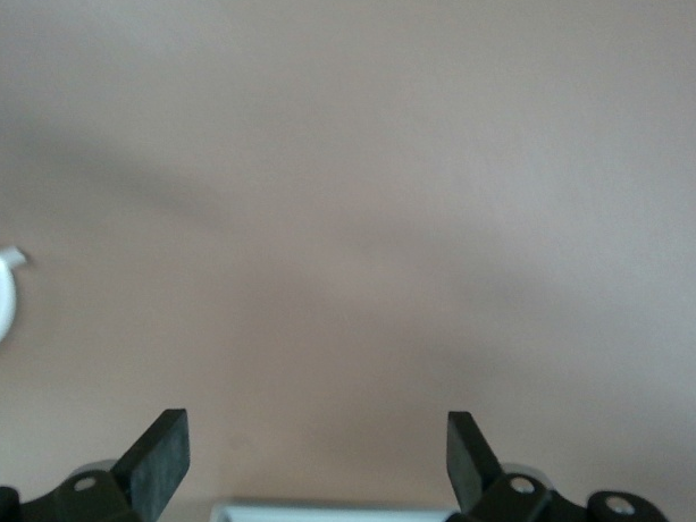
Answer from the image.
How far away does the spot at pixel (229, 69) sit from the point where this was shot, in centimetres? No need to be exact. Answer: 35 cm
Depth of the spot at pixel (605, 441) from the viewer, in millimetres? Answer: 500 mm
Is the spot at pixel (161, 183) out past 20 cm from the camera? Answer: yes
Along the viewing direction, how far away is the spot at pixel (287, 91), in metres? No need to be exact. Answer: 0.36 m
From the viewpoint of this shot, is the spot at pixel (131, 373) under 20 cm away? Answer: no
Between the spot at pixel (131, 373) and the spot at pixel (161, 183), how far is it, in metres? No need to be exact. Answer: 0.19 m
